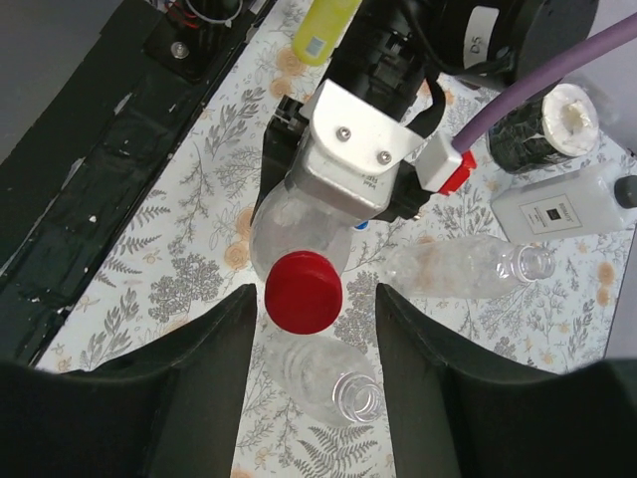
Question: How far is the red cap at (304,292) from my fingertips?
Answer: 0.5 centimetres.

